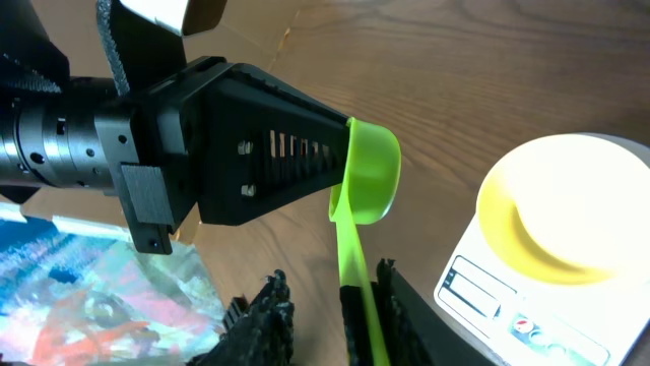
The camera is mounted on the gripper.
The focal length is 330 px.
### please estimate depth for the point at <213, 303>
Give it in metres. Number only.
1.103

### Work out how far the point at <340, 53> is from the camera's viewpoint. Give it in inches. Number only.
26.7

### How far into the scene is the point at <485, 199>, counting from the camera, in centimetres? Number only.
29.7

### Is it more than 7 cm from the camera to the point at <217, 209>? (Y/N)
Y

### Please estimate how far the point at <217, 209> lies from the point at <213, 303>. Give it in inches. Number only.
42.4

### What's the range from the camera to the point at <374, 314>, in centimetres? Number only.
7.9

